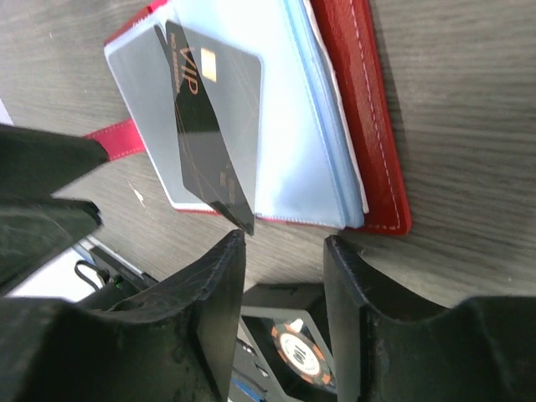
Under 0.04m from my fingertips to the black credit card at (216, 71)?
nope
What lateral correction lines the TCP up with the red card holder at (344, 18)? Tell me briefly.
About 0.018m right.
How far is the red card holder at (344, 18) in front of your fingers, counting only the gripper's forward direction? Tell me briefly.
Roughly 0.020m.
